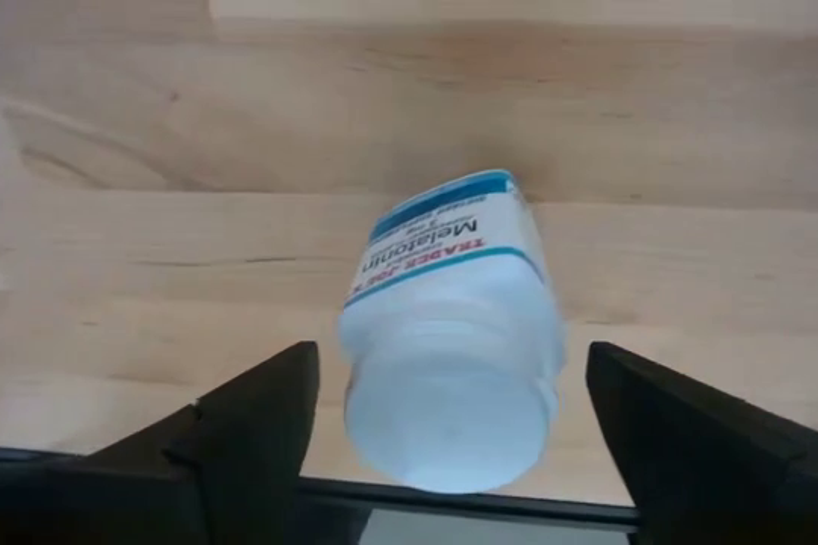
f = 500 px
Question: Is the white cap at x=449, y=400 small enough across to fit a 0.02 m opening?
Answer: no

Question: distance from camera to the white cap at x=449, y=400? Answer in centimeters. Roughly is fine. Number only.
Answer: 9

